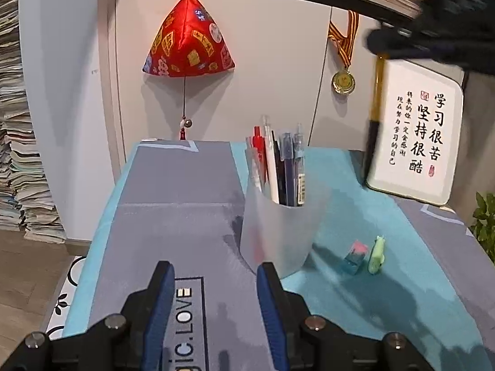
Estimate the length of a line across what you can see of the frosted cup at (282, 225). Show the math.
Real size ≈ 6.9 cm
Edge pixels: (244, 215), (315, 234)
Size in pixels = √((315 − 244)² + (234 − 215)²) = 73 px
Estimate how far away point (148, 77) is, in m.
0.622
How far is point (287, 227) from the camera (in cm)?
22.2
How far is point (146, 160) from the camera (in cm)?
44.0
